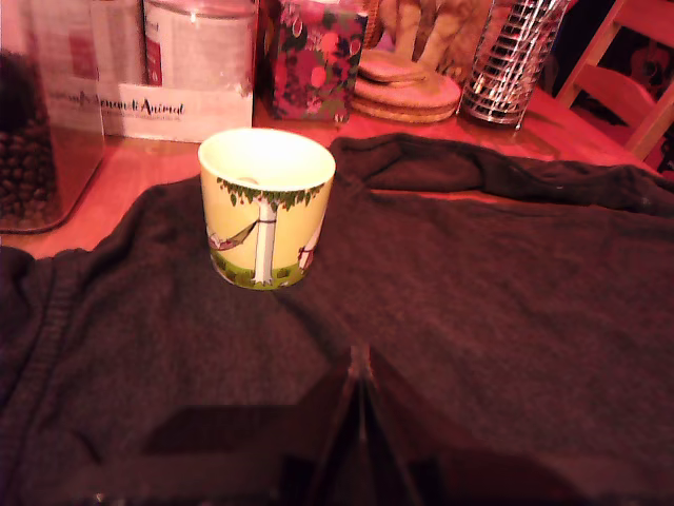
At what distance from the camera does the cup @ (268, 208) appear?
About 26.9cm.
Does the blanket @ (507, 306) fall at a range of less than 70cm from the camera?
yes
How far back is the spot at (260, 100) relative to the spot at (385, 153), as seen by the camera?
The gap is 12.6cm.
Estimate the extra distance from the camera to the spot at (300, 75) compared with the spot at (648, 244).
Roughly 9.0cm farther from the camera.
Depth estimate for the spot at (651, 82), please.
Close to 301.8cm.
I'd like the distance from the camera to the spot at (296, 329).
Approximately 28.4cm.
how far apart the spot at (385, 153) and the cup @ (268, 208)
Estimated: 22.6cm.
